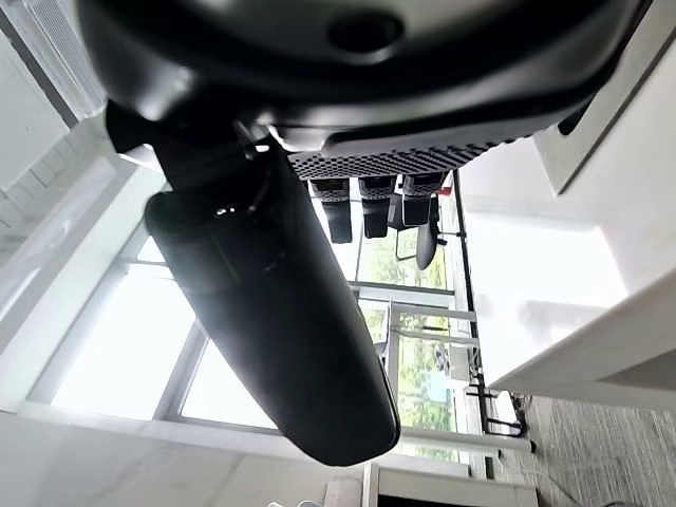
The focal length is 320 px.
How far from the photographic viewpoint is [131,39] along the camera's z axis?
1.66 inches

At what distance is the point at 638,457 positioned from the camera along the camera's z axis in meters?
0.94

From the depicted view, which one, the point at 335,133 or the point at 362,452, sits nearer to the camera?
the point at 335,133

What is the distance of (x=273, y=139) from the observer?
61 millimetres

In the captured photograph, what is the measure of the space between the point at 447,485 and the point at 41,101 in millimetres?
2654

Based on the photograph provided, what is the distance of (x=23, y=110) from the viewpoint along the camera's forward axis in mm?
1512

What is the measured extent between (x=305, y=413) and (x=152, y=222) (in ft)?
0.19

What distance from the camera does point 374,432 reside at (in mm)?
95

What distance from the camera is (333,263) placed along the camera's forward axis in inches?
3.03

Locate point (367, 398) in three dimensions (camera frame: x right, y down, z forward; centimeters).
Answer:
(0.8, 3.7, 8.7)

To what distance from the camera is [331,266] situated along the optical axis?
75mm

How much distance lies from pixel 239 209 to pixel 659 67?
6.60 inches

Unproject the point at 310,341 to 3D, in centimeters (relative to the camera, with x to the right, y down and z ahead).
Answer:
(-0.6, 1.8, 7.4)

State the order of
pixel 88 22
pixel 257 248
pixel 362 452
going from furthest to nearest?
pixel 362 452 > pixel 257 248 > pixel 88 22

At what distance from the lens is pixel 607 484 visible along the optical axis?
1043 mm

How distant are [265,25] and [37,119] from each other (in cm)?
225.9

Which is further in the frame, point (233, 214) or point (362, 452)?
point (362, 452)

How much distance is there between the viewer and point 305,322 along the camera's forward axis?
0.236ft

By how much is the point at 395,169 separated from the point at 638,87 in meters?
0.12

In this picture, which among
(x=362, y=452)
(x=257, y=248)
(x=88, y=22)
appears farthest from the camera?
(x=362, y=452)

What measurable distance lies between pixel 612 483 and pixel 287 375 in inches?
58.50

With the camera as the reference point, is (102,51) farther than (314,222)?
No

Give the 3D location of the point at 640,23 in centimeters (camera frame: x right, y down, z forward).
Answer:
(12.5, -9.8, 12.7)
